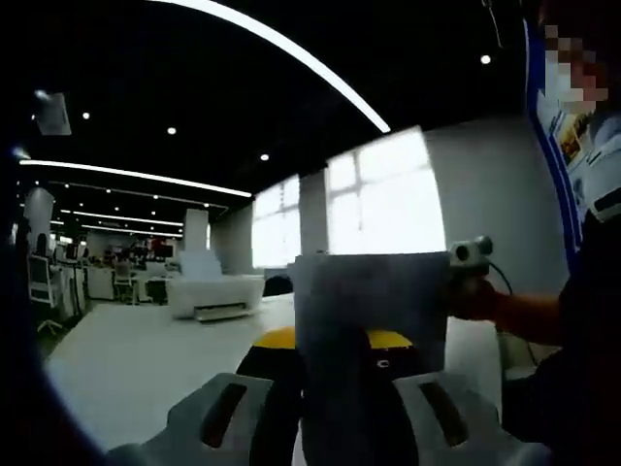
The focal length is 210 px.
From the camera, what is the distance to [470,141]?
6.446 ft

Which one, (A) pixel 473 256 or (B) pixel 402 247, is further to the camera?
(B) pixel 402 247

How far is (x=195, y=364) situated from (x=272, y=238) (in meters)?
4.064

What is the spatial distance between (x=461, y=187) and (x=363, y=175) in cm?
146.0

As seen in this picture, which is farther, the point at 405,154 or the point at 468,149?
the point at 405,154

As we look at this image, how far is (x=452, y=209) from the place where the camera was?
2114 millimetres

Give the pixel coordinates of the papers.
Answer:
(375, 320)

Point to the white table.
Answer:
(146, 358)

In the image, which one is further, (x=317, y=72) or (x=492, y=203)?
(x=492, y=203)

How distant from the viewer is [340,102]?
8.138ft

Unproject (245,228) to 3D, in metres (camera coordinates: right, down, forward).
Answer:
(-2.187, -0.135, 5.089)

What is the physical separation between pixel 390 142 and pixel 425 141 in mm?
548

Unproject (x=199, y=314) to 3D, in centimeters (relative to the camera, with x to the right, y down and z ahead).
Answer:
(-48.7, 30.4, 62.0)

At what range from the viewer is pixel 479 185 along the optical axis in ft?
6.209

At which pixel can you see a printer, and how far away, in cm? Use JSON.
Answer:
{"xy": [214, 294], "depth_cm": 69.7}

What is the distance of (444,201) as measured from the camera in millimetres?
2187

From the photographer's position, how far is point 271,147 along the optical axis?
3374mm

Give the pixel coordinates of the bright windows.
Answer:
(383, 199)

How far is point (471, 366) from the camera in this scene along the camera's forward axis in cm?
23.0

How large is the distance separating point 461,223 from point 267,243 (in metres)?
3.709

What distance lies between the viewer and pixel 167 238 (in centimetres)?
515.1
